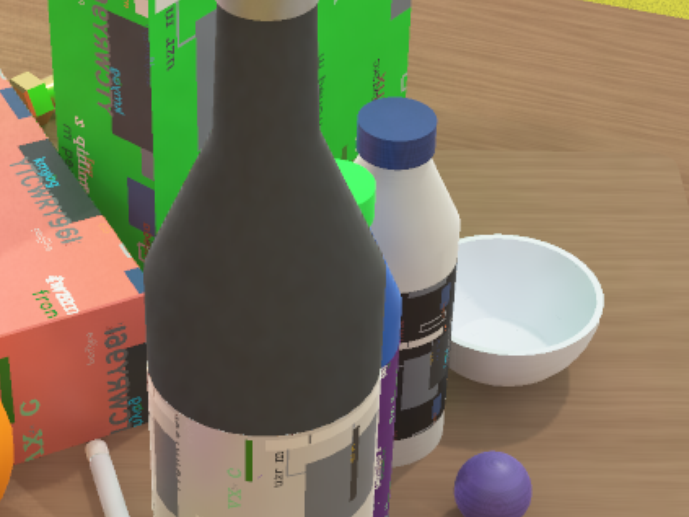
distant one of the bowl at <520, 310>, pixel <334, 344>: the bowl at <520, 310>
distant one of the pen at <118, 512>, pixel <233, 481>: the pen at <118, 512>
distant one of pixel <17, 67>, pixel <276, 75>: pixel <17, 67>
lens-to-pixel <347, 106> distance: 37 in
